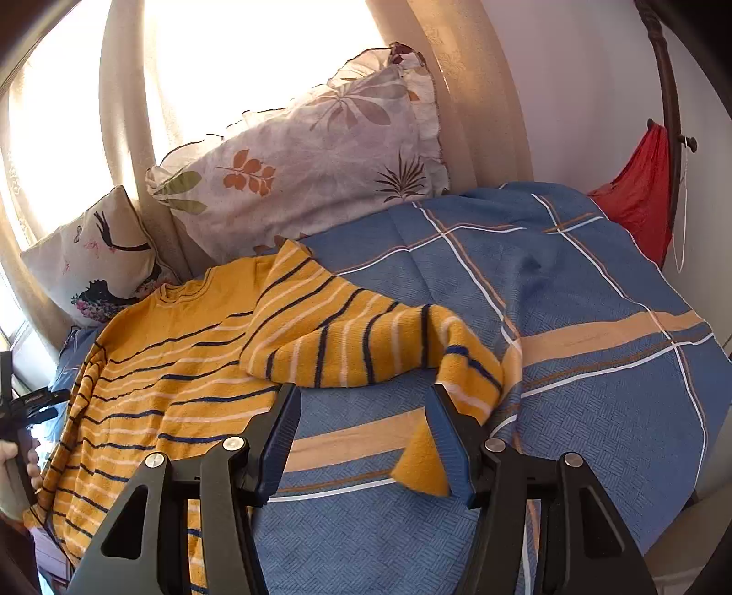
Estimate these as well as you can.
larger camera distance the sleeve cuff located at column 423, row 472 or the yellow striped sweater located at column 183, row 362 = the yellow striped sweater
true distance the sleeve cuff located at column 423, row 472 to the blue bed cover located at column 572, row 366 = 5.4 inches
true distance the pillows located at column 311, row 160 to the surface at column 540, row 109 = 19.8 inches
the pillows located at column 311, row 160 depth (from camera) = 14.3 inches
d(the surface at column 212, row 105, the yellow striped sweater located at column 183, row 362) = 16.0 inches
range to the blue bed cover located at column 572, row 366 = 6.5 inches
